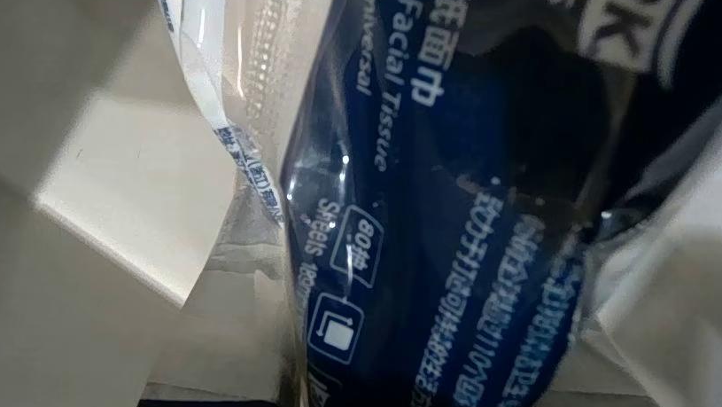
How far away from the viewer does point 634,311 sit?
0.20 m

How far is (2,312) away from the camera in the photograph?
0.605 ft

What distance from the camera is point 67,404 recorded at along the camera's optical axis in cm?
18.4

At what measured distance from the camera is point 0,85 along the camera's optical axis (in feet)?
0.61

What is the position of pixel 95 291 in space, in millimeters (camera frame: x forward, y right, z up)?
(211, -100, -33)

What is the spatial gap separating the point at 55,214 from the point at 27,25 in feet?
0.25

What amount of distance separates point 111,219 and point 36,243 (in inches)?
1.09

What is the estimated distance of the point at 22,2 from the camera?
166mm

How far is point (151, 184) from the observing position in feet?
0.67

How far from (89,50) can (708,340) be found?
0.21m

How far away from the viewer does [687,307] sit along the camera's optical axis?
18.9 centimetres

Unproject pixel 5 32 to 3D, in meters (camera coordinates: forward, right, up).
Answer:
(0.173, -0.113, 0.054)

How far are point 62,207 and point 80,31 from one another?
0.08 metres

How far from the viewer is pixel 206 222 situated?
0.21 meters

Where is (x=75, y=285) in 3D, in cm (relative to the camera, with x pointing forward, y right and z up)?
(20.7, -10.6, -3.0)

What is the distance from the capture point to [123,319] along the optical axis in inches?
8.41

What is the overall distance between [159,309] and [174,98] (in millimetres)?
92

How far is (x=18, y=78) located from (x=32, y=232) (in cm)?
5.8
